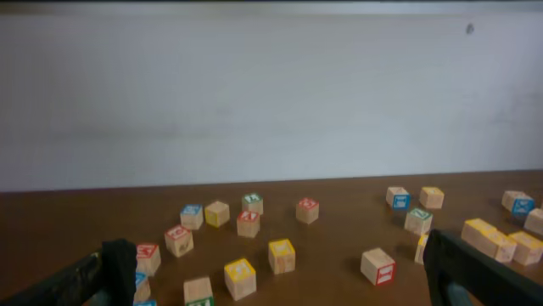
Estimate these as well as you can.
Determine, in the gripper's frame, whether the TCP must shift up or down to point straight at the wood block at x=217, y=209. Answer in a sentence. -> It's down in the gripper's frame.
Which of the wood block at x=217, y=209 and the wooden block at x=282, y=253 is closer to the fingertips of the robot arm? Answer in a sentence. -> Closest is the wooden block.
